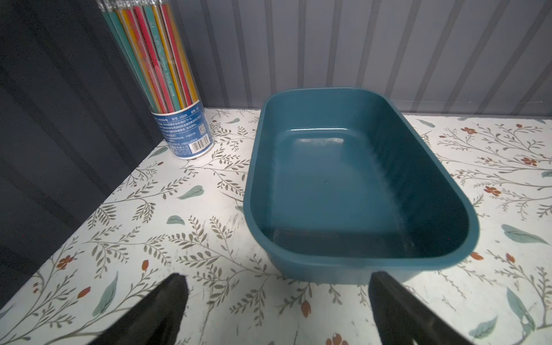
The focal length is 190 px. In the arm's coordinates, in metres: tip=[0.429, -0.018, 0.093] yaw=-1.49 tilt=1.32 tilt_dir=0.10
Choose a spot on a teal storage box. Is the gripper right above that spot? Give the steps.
Teal storage box: pixel (355, 204)
Where the gripper would land: (283, 326)
Gap right in the image ≈ 0.087 m
Gap up in the image ≈ 0.105 m
Image right, in the arm's axes = (cos(yaw), sin(yaw)) = (cos(-1.49), sin(-1.49)) = (0.081, -0.997)
Image up, in the arm's axes = (-sin(yaw), cos(yaw)) = (0.997, 0.081)
Move = gap right × image right + gap up × image up = 0.087 × (0.081, -0.997) + 0.105 × (0.997, 0.081) = (0.112, -0.078) m
Target = tip + move = (0.429, -0.018) + (0.112, -0.078) = (0.541, -0.096) m
Distance to move = √(0.112² + (-0.078)²) = 0.136 m
Lined up (within 0.02 m)? 0.136 ≥ 0.02, so no
